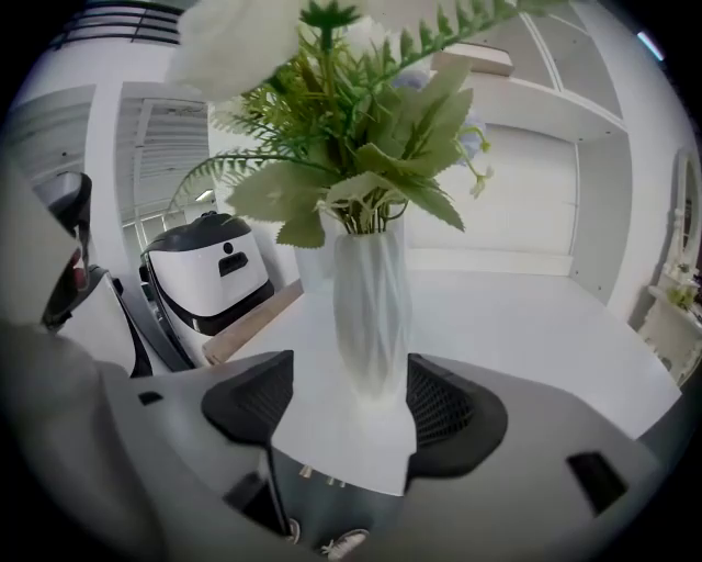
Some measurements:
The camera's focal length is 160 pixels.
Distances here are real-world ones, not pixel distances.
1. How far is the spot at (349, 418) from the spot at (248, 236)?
Around 90.5 cm
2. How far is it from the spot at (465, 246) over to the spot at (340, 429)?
Around 63.8 cm
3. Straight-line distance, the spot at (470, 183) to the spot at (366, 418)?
Around 68.6 cm
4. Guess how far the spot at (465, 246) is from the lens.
Around 52.5 cm
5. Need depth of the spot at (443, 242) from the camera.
Around 55.5 cm
